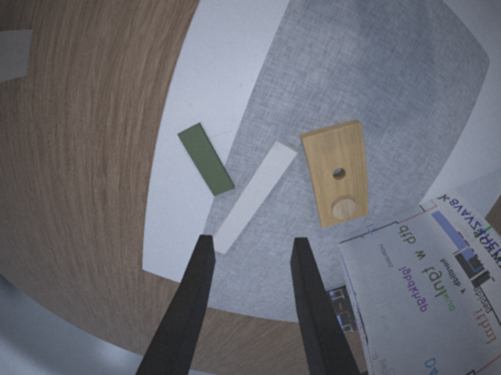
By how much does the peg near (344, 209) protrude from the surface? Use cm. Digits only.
0.7
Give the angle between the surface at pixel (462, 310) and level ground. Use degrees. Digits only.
90
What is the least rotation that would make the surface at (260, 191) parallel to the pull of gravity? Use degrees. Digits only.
90
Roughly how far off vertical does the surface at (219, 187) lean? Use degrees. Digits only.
90
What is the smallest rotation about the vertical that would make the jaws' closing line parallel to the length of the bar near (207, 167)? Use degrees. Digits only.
65
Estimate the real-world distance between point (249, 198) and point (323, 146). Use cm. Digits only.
8.8
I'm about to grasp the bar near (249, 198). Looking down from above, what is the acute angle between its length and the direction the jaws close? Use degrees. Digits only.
62
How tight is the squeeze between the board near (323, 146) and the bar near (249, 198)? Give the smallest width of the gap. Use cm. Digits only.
0.7
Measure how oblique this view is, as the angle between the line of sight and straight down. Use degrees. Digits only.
31
